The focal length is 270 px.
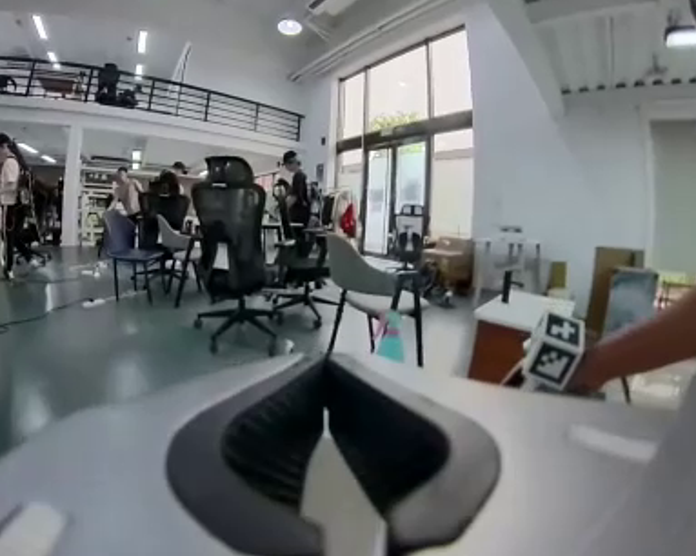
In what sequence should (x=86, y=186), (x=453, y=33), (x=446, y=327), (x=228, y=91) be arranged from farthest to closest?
(x=228, y=91)
(x=86, y=186)
(x=453, y=33)
(x=446, y=327)

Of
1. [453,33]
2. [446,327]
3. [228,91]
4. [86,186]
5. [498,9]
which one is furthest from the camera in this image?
[228,91]

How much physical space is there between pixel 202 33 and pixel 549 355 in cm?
775.5

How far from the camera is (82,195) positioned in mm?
4022

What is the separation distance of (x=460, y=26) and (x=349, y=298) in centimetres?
532.5

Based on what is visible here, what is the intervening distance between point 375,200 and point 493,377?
4.906m

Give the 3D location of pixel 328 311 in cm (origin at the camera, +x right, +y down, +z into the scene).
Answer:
(-17.7, 30.6, 249.2)

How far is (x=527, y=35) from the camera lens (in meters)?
1.421

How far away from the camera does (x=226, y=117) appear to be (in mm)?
5257

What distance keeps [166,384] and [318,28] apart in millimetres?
6832

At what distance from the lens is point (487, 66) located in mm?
3175

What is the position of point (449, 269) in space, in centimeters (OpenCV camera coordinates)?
(134.5, -8.1, 357.6)

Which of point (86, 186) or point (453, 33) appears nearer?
point (453, 33)

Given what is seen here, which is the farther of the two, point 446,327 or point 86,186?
point 86,186

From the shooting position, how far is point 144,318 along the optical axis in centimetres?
183.3

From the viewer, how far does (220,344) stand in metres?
1.723

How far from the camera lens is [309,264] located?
7.489ft

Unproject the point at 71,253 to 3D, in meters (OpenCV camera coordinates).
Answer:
(-4.489, -0.159, 3.236)

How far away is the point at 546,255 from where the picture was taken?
3.304m

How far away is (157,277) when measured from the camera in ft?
9.110

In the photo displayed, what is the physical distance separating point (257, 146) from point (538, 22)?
596.2 centimetres

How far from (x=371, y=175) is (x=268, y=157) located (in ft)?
8.867

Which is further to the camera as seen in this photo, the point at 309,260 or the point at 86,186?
the point at 86,186
